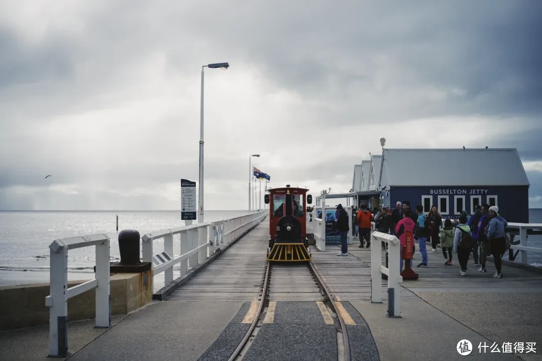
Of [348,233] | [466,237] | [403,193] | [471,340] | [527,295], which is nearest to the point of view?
[471,340]

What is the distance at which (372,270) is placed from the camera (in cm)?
862

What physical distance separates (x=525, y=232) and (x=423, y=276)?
381 centimetres

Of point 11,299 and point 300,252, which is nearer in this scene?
point 11,299

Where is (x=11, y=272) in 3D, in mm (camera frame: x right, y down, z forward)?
(-17054, 6031, 29562)

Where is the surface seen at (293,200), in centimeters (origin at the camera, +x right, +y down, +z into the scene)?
(96, 85, 1897)

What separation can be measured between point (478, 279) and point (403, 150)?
2946 centimetres

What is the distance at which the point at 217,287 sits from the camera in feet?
34.6

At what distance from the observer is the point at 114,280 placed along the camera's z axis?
7.55m

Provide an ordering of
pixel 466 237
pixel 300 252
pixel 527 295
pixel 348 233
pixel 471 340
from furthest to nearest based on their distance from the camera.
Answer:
pixel 348 233, pixel 300 252, pixel 466 237, pixel 527 295, pixel 471 340

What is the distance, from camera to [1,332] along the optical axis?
6.95 meters

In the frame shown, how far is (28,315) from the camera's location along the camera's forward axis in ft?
23.8

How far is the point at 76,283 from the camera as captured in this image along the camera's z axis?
25.8 ft

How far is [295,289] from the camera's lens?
1041 centimetres

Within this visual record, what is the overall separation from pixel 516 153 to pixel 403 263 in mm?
32221

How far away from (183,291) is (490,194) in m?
33.2

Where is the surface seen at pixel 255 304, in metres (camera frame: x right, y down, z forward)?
(-0.30, 2.34, 8.50)

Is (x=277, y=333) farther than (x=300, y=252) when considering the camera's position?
No

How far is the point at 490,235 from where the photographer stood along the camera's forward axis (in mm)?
11109

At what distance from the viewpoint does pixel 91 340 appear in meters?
6.18

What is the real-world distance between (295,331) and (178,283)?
4676 mm

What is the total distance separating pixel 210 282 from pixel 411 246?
503 centimetres

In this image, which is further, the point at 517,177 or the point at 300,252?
the point at 517,177
